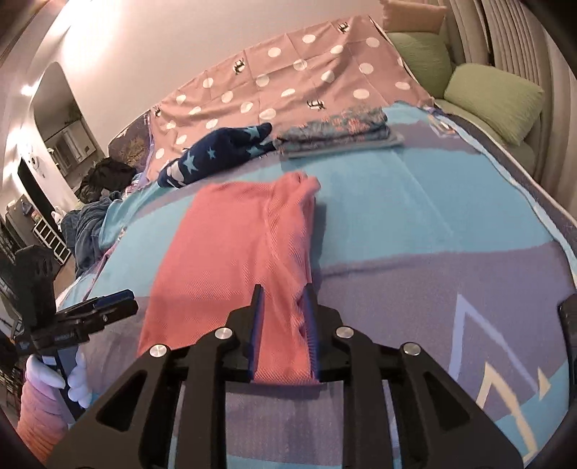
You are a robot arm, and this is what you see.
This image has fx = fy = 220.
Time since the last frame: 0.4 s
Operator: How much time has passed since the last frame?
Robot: 0.4 s have passed since the last frame.
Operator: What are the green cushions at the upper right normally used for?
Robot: Resting or leaning on
Operator: Range to the navy star-print garment located at x=216, y=155?
Robot: 17.9 in
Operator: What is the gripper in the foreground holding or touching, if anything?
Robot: Its black fingers are at the pink garment on the bed and appear to be touching it.
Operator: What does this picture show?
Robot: A gripper is over a bed with a striped blue and grey cover, where a pink garment is laid out in front of other folded fabrics.
